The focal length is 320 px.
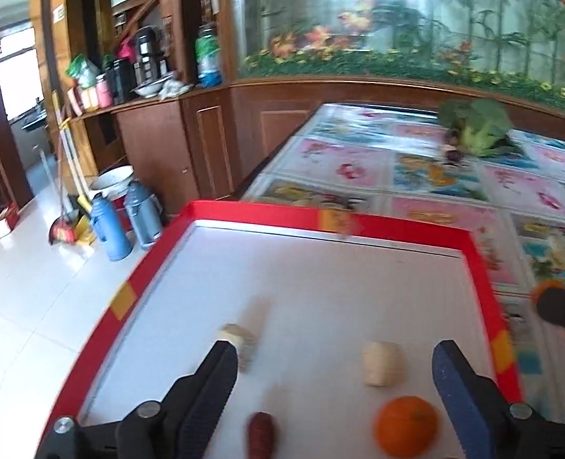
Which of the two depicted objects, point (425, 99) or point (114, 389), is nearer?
point (114, 389)

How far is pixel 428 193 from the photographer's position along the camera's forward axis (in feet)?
1.137

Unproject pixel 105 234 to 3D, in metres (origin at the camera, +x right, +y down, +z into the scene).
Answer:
(-0.892, 0.004, 1.435)

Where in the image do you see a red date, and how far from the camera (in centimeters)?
(262,442), 12.8 centimeters

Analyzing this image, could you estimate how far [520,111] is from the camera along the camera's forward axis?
997 mm

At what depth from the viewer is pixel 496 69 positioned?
40.31 inches

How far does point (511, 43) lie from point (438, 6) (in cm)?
35.8

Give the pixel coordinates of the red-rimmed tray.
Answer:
(482, 282)

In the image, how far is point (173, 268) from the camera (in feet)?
0.827

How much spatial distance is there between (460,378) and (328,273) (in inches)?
6.60

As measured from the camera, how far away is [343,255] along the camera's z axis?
0.257 m

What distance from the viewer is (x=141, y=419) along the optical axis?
65 millimetres

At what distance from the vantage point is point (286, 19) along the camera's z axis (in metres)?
1.164

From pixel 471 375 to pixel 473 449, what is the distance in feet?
0.076

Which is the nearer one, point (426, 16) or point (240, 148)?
point (426, 16)

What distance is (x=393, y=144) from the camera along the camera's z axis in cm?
47.9

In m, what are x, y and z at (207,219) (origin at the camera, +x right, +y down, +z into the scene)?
(-0.071, -0.011, 0.295)

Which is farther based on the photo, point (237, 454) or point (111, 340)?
point (111, 340)

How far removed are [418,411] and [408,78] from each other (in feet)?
4.396
